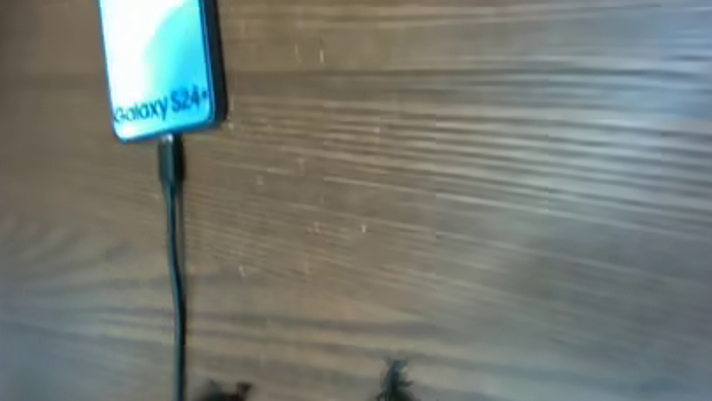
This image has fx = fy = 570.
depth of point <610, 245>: 7.1 inches
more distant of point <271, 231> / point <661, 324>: Point <271, 231>
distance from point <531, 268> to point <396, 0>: 4.1 inches
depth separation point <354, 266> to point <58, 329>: 4.6 inches
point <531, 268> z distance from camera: 7.6 inches
